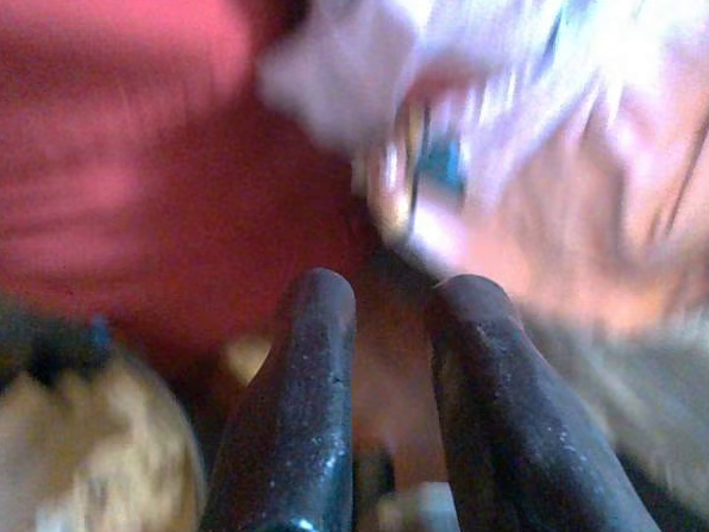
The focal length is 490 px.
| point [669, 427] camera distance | 14.7 inches |
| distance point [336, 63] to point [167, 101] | 3.6 inches |
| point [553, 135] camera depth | 11.6 inches |
